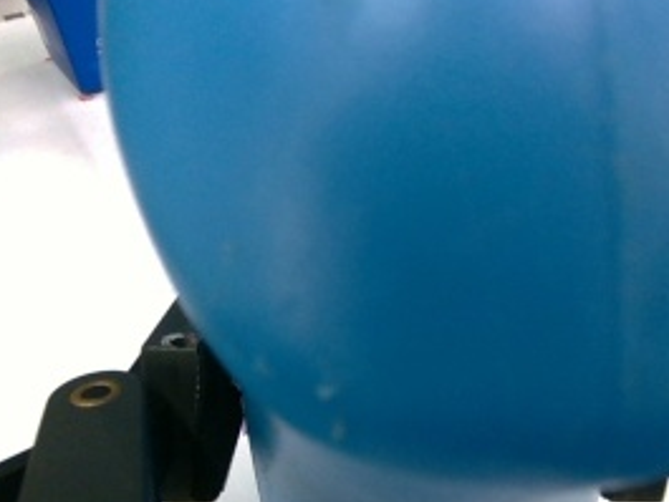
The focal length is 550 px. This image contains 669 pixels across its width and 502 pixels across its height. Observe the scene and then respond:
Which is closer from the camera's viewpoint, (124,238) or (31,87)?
(124,238)

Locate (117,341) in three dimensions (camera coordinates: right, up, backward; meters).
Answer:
(-0.087, -0.036, -0.219)

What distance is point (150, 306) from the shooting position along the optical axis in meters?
0.23

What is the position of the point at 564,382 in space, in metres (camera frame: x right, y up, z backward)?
(0.021, -0.012, -0.050)

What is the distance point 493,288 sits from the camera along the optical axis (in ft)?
0.15

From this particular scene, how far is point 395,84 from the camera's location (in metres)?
0.04

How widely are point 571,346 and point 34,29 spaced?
0.59m

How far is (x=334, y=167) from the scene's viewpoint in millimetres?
45

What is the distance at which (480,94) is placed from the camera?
0.04 m

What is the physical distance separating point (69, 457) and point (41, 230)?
0.805 feet

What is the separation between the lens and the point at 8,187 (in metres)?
0.31

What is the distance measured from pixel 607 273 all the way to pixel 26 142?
14.79 inches

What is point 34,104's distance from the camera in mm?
386

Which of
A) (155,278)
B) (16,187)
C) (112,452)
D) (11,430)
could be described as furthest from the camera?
(16,187)

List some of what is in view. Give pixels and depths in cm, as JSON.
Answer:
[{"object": "belly", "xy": [488, 198], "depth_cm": 4.4}]

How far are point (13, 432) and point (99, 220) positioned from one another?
0.12 m

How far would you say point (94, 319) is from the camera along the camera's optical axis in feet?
0.75

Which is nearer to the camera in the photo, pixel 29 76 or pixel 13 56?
pixel 29 76
